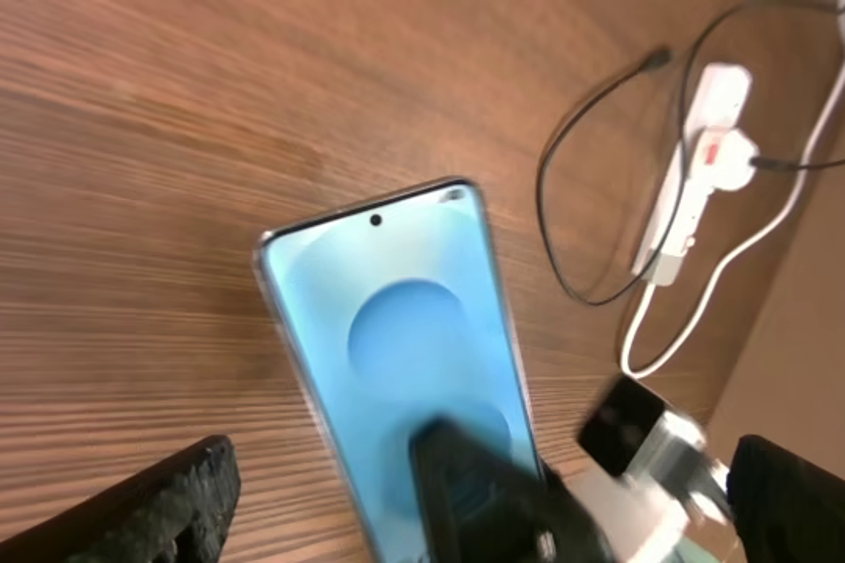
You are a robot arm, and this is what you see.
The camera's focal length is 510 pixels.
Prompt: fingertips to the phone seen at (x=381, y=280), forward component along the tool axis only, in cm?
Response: 7.0 centimetres or so.

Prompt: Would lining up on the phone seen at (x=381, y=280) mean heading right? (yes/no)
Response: no

